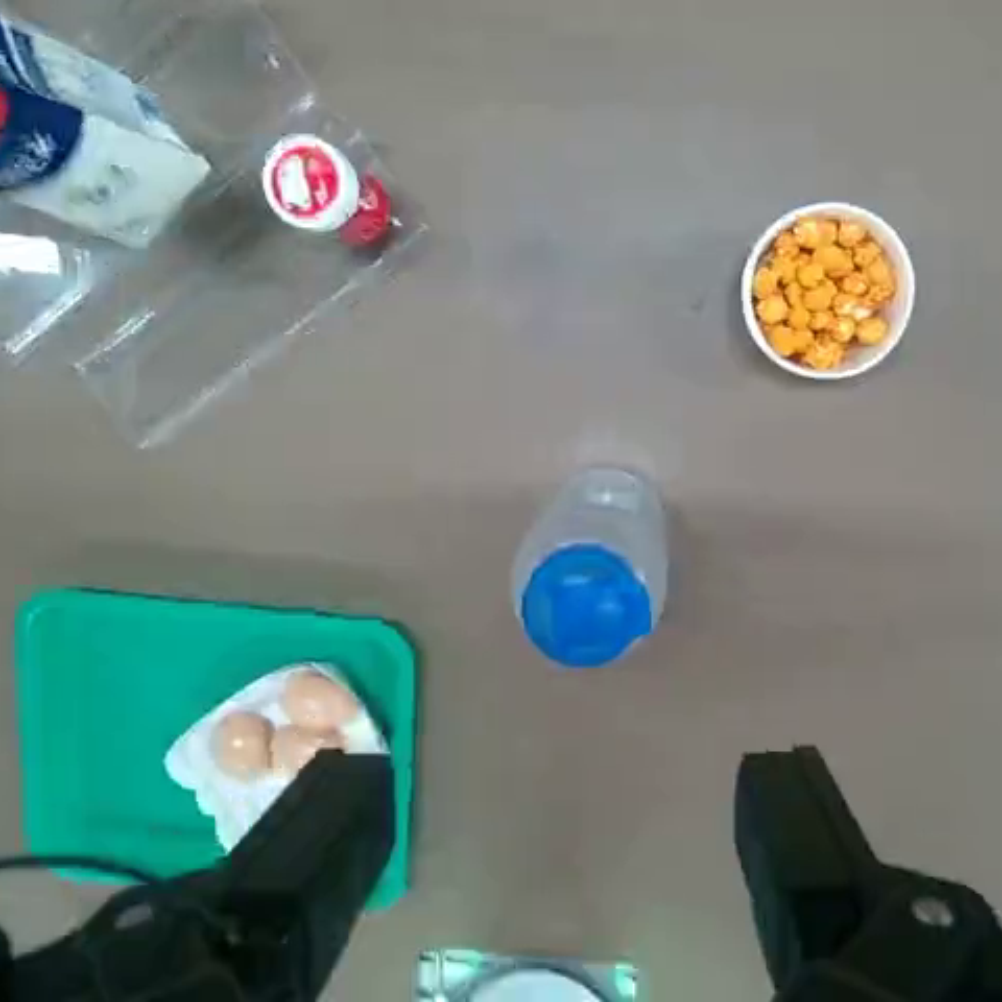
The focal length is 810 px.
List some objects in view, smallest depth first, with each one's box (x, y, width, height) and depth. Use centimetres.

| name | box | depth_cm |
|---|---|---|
| clear bottle with blue cap | [511, 468, 157, 200] | 40.8 |
| small red white bottle | [261, 134, 131, 112] | 50.2 |
| white bowl | [741, 202, 173, 178] | 56.9 |
| brown egg | [282, 670, 79, 61] | 66.0 |
| brown egg | [211, 712, 62, 69] | 66.5 |
| brown egg | [271, 724, 73, 53] | 67.1 |
| white egg holder | [163, 662, 225, 190] | 68.1 |
| green plastic tray | [17, 589, 398, 319] | 68.7 |

